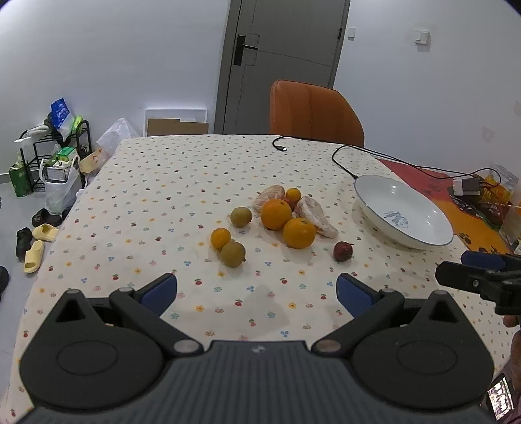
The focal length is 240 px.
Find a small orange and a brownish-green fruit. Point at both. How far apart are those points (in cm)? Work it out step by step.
Small orange: at (299, 233), depth ≈ 28.1 cm
Brownish-green fruit: at (241, 215), depth ≈ 30.0 cm
Gap across the image ≈ 7.2 cm
Depth gap = 30.0 - 28.1 = 1.9 cm
Distance = √(gap across the image² + depth gap²) = √(7.2² + 1.9²) = 7.4 cm
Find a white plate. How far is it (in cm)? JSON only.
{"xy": [400, 211], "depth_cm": 40.8}
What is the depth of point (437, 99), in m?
0.808
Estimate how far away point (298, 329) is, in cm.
20.6
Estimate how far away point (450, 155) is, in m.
0.801
